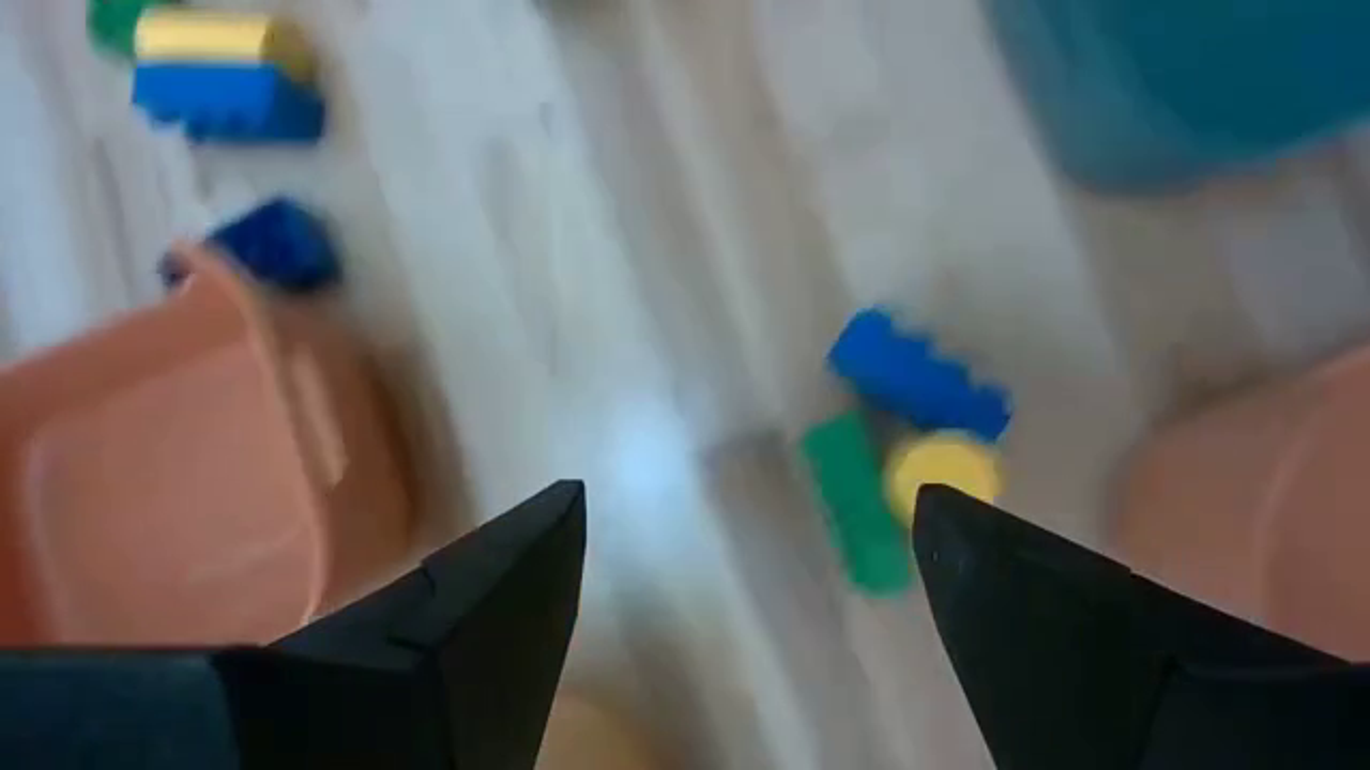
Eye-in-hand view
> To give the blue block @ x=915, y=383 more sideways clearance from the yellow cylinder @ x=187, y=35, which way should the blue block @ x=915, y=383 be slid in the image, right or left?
Right
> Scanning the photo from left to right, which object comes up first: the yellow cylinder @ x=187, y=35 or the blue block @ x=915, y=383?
The yellow cylinder
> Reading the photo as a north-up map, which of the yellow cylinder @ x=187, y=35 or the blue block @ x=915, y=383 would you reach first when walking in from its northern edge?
The yellow cylinder
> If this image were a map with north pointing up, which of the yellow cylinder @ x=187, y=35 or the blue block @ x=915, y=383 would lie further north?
The yellow cylinder
